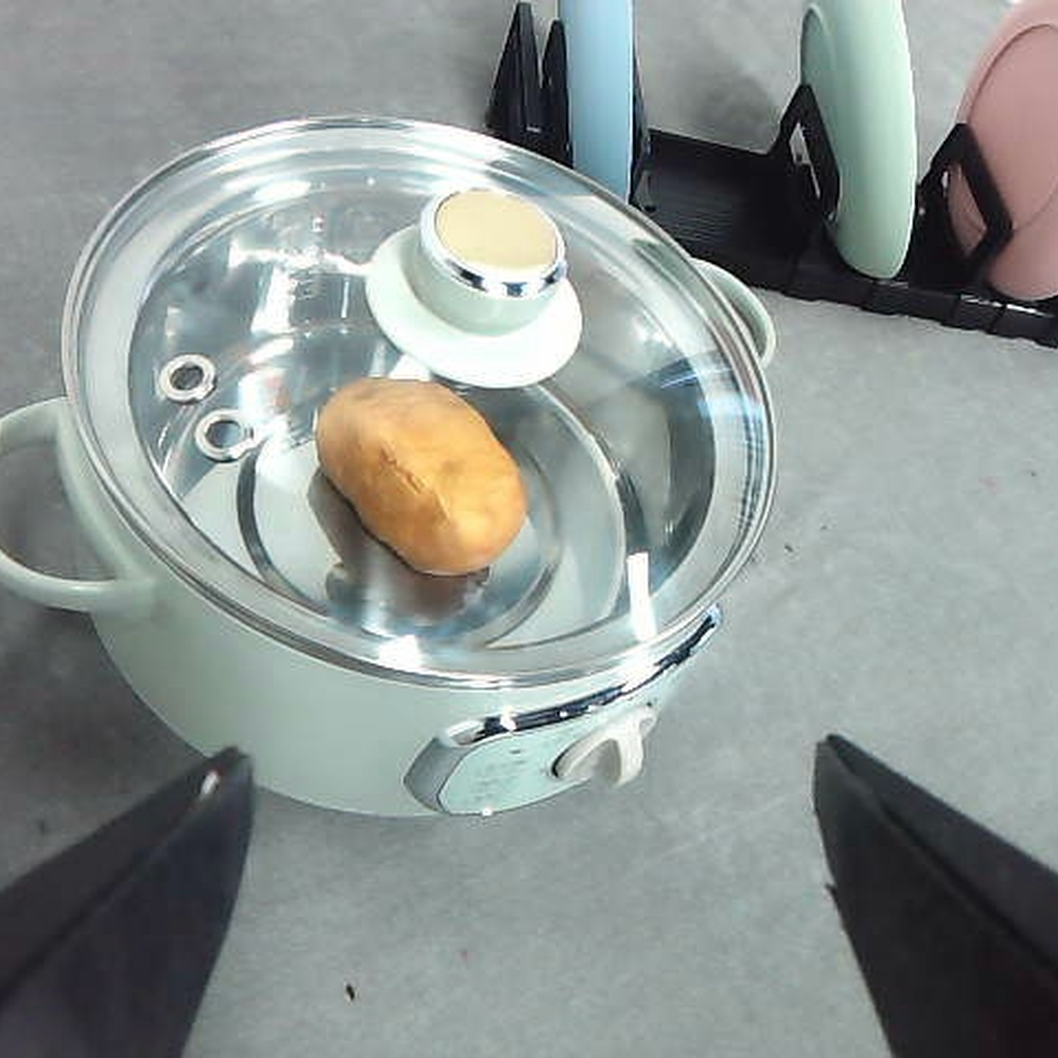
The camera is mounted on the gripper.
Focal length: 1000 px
What is the camera-relative position of the lid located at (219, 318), in mm, with the axes x right, y down, z forward?
Answer: (-126, -80, 383)
Estimate where the potato is relative to the camera in 3D, returning x, y, z in mm with axes x right, y down, z forward.
Answer: (-51, -28, 370)
